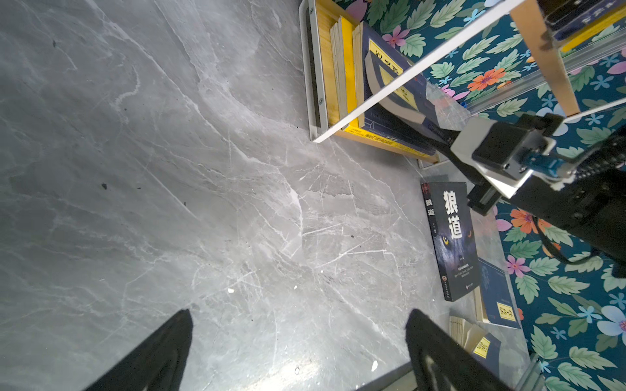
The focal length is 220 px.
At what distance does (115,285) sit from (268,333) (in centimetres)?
13.1

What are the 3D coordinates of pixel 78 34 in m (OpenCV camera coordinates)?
(-0.175, -0.122, 0.172)

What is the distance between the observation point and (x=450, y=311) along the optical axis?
0.41 metres

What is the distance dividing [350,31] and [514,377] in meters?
0.77

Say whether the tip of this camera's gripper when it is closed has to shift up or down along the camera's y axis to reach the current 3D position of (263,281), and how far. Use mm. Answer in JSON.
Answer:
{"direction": "down", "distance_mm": 26}

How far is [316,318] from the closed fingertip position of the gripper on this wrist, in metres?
0.17

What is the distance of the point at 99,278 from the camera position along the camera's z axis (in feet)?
0.49

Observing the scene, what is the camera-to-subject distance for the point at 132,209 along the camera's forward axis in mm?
169

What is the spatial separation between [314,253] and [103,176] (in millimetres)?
203

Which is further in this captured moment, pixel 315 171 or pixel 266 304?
pixel 315 171

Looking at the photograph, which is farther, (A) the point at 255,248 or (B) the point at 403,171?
(B) the point at 403,171

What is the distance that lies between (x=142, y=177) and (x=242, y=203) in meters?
0.08

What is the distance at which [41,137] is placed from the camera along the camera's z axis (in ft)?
0.49

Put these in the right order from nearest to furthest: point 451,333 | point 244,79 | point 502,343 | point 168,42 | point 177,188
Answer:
point 177,188 → point 168,42 → point 244,79 → point 451,333 → point 502,343

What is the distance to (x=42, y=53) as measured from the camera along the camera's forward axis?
15.8cm

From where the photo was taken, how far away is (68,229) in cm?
14.7

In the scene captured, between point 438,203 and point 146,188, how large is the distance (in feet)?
1.55

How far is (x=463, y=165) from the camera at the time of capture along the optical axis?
22.8 cm

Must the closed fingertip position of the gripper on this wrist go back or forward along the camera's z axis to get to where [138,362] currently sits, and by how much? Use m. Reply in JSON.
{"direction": "back", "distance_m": 0.028}

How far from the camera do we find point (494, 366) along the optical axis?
0.43 m

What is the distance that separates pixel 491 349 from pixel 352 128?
19.34 inches

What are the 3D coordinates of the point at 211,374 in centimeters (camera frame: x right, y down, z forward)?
(-7.1, 13.3, 17.6)

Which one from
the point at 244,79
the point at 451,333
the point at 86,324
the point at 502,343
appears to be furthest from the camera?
the point at 502,343

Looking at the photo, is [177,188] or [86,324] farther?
[177,188]

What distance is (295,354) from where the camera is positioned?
0.22 metres

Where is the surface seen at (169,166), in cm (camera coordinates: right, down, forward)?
(-11.3, -2.6, 19.0)

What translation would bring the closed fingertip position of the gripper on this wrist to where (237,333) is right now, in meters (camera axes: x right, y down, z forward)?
(-0.054, 0.061, 0.099)
